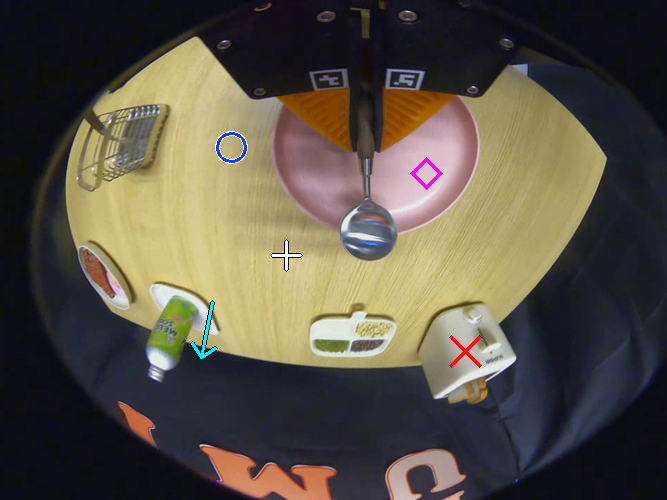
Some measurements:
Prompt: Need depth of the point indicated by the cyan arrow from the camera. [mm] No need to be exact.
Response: 527 mm

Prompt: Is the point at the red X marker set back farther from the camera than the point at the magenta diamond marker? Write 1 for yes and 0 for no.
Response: 1

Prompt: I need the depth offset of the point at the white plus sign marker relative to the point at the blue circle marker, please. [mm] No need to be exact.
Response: 97 mm

